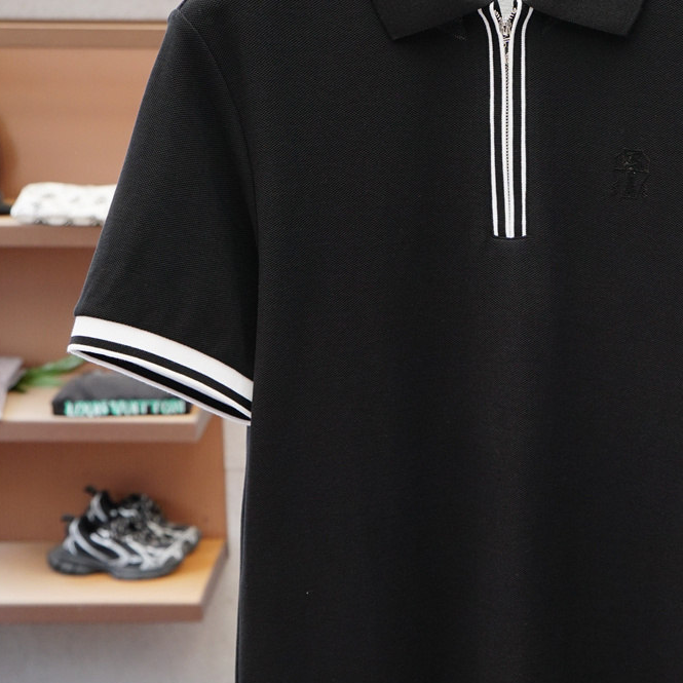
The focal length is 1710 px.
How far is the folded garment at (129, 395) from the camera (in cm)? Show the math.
Endpoints: (51, 404), (189, 404)
Actual span ≈ 26.2 cm
Span in the image = 189 - 51 = 138 px
Depth = focal length * actual span / span in the image = 1710 * 26.2 / 138 = 324.7 cm
